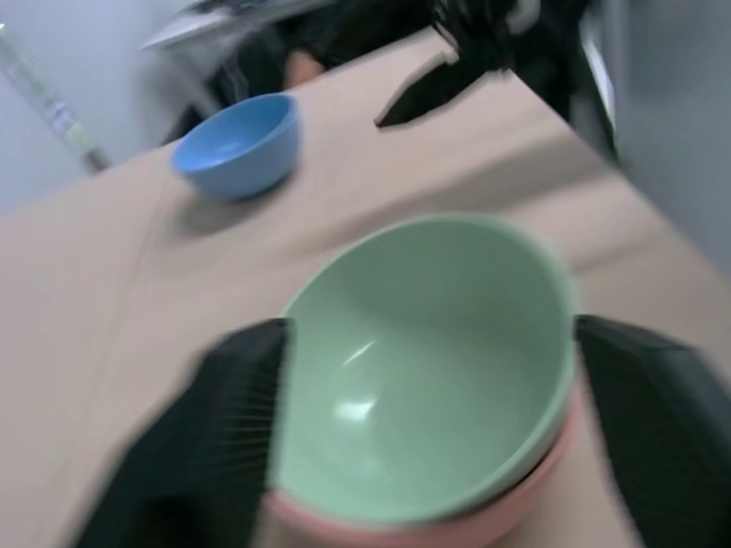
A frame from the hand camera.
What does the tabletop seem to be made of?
It seems to be made of light wood or a wood-look laminate.
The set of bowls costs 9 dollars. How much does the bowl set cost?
9 dollars
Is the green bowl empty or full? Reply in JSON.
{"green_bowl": "empty"}
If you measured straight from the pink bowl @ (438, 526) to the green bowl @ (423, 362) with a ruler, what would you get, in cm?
9.6 cm
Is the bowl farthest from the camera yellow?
No, it's blue.
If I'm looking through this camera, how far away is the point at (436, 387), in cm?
23.3 cm
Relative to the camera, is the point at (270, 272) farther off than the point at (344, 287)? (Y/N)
Y
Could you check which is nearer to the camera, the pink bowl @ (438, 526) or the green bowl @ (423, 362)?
The pink bowl
